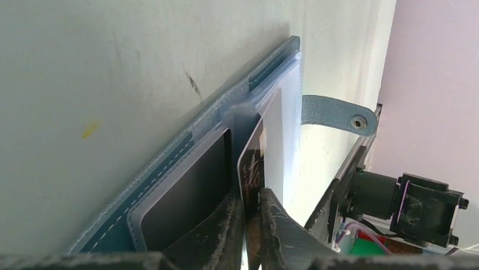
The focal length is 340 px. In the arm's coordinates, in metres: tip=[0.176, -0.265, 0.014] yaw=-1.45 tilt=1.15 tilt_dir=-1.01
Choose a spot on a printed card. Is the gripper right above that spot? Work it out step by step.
Printed card: at (254, 142)
Going straight down, the gripper lands at: (225, 187)
Gap right in the image ≈ -0.004 m
Gap up in the image ≈ 0.029 m
Image right, in the arm's axes = (cos(yaw), sin(yaw)) = (cos(-1.45), sin(-1.45)) = (0.121, -0.993)
Image up, in the arm's axes = (-sin(yaw), cos(yaw)) = (0.993, 0.121)
Move = gap right · image right + gap up · image up = -0.004 · (0.121, -0.993) + 0.029 · (0.993, 0.121) = (0.028, 0.007) m
New position = tip + move = (0.176, -0.265) + (0.028, 0.007) = (0.204, -0.258) m
Length of the move = √(0.028² + 0.007²) = 0.029 m
Lined up (within 0.02 m)? 0.029 ≥ 0.02, so no
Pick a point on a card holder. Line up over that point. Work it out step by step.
Card holder: at (177, 149)
Going straight down, the gripper lands at: (225, 187)
Gap right in the image ≈ -0.033 m
Gap up in the image ≈ 0.035 m
Image right, in the arm's axes = (cos(yaw), sin(yaw)) = (cos(-1.45), sin(-1.45)) = (0.121, -0.993)
Image up, in the arm's axes = (-sin(yaw), cos(yaw)) = (0.993, 0.121)
Move = gap right · image right + gap up · image up = -0.033 · (0.121, -0.993) + 0.035 · (0.993, 0.121) = (0.031, 0.037) m
New position = tip + move = (0.176, -0.265) + (0.031, 0.037) = (0.207, -0.228) m
Length of the move = √(0.031² + 0.037²) = 0.048 m
Lined up to begin with (within 0.02 m)? 0.048 ≥ 0.02, so no
